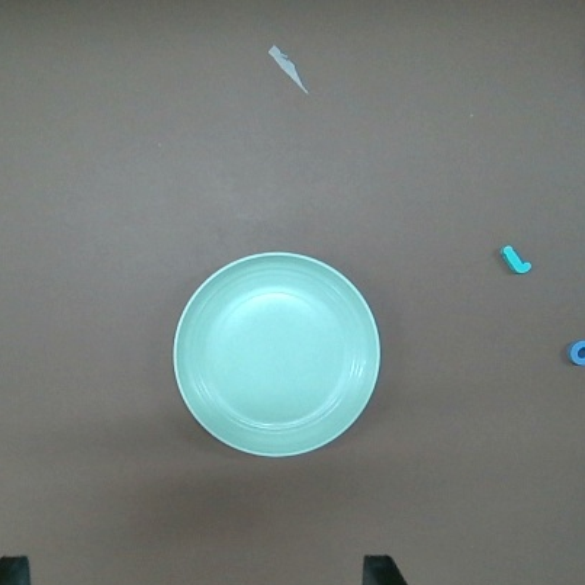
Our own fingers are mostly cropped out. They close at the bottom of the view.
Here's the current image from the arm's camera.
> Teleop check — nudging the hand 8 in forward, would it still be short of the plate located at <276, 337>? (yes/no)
Yes
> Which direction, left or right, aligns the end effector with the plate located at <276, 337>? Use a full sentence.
From the hand's current position, the plate located at <276, 337> is to the right.
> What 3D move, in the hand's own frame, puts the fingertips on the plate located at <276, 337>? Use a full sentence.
The TCP reaches the plate located at <276, 337> after a tool-frame translation of 2.0 in right, 1.7 in up and 15.7 in forward.
